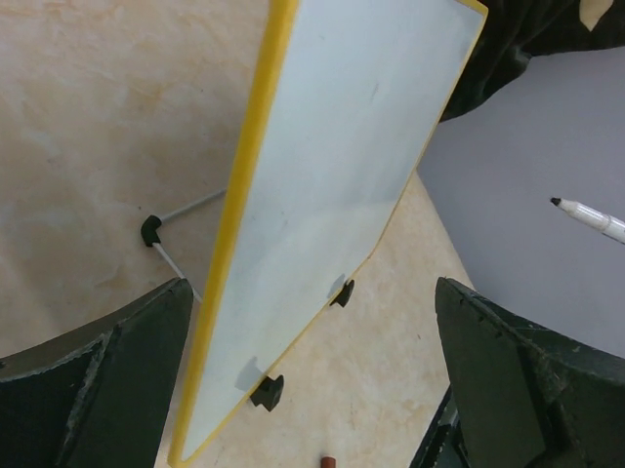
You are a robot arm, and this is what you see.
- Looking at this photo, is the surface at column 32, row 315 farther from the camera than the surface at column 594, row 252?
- No.
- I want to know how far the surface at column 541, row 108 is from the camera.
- Approx. 739 mm.
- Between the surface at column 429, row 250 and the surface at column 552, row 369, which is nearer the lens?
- The surface at column 552, row 369.
